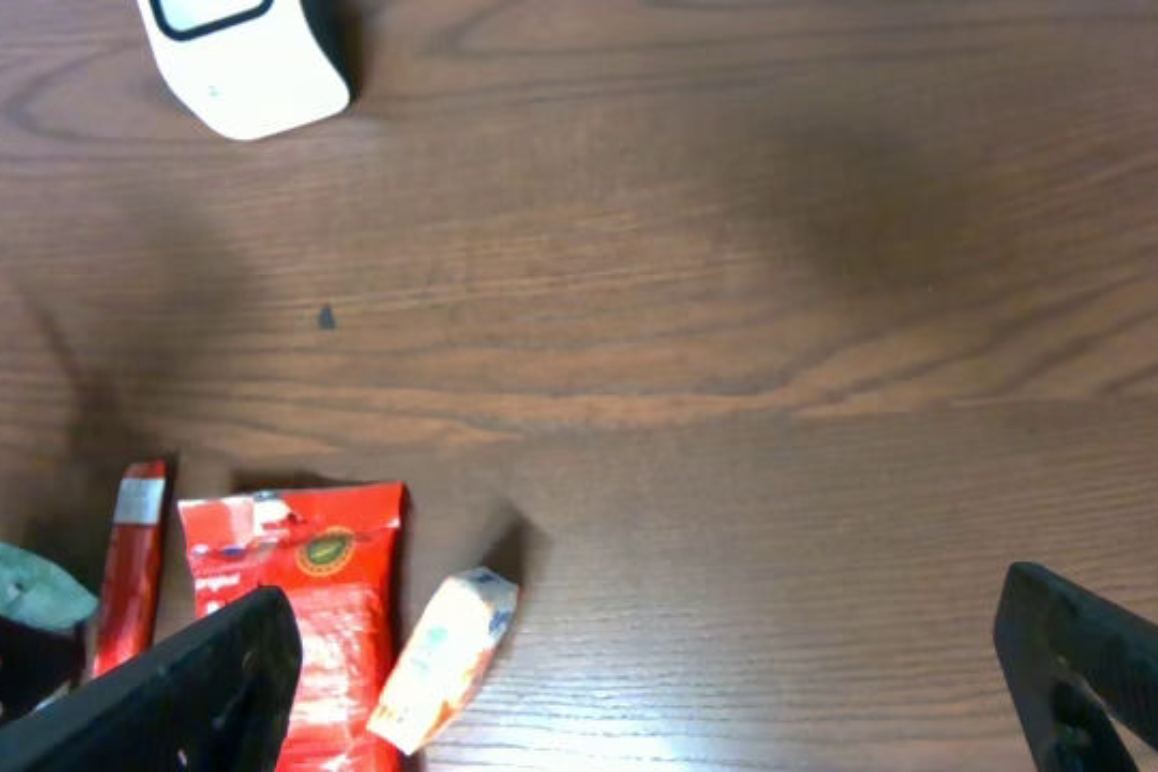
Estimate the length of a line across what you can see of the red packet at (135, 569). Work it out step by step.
True span ~ 2.8 cm
Endpoints: (106, 567), (160, 572)
Span in the image = sqrt((160 - 106)**2 + (572 - 567)**2) = 54 px
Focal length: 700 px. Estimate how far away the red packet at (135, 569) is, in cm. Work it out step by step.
Depth = focal length * true span / span in the image = 700 * 2.8 / 54 = 36.3 cm
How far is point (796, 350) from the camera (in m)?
0.353
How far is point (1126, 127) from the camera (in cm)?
34.8
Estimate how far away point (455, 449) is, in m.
0.371
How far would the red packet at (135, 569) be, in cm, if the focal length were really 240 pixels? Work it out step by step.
Depth = focal length * true span / span in the image = 240 * 2.8 / 54 = 12.4 cm
